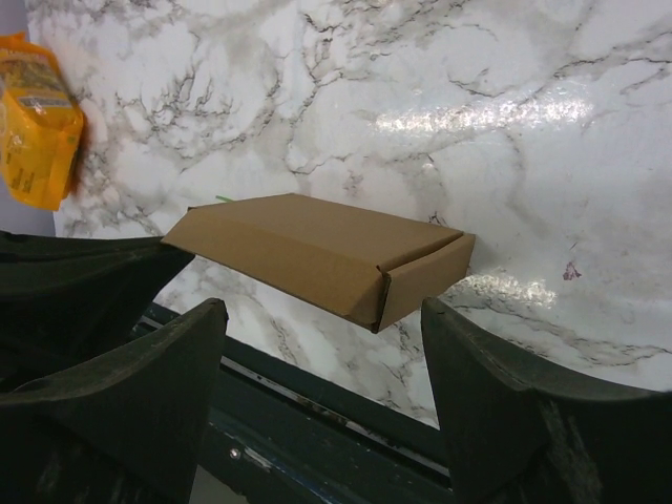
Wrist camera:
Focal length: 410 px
Input: Looking at the image, does the cardboard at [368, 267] sit to the right of the end effector?
Output: Yes.
